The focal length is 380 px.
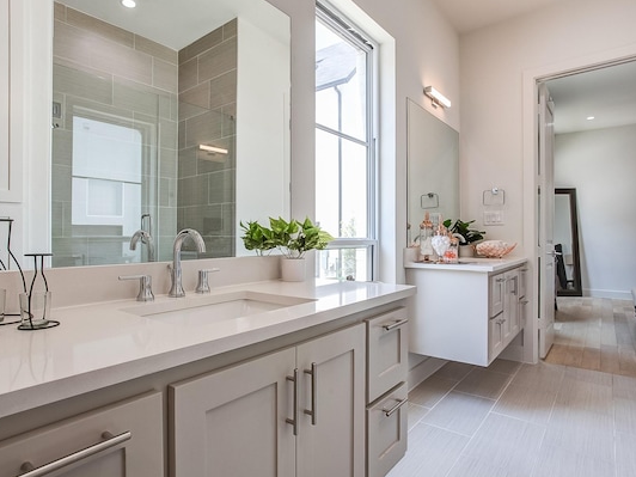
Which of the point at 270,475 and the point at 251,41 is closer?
the point at 270,475

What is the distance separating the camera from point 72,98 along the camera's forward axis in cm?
108

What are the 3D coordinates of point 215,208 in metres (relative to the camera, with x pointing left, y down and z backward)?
(0.42, -0.12, -1.52)

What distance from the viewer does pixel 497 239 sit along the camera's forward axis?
343 cm

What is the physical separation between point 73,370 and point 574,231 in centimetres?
744

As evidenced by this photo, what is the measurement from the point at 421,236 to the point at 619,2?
224 centimetres

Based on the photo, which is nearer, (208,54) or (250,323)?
(250,323)

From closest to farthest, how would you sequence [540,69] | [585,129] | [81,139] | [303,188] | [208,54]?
1. [81,139]
2. [208,54]
3. [303,188]
4. [540,69]
5. [585,129]

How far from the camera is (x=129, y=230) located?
122cm

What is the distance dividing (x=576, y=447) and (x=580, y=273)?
5403mm

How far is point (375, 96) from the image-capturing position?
2.64 m

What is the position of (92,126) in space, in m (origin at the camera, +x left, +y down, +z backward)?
(0.69, -0.34, -1.13)

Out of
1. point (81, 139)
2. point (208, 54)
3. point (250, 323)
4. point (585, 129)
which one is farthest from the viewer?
point (585, 129)

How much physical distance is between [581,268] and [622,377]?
13.6 feet

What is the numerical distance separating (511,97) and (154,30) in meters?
3.09

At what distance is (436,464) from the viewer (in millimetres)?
1827

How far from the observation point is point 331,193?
7.54 ft

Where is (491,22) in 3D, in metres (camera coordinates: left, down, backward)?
(-1.52, -1.90, -3.46)

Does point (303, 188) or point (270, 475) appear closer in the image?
point (270, 475)

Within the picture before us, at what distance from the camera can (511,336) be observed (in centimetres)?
285

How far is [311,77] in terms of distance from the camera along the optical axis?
1.90 metres

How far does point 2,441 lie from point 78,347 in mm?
195

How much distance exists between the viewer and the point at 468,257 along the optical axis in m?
3.31
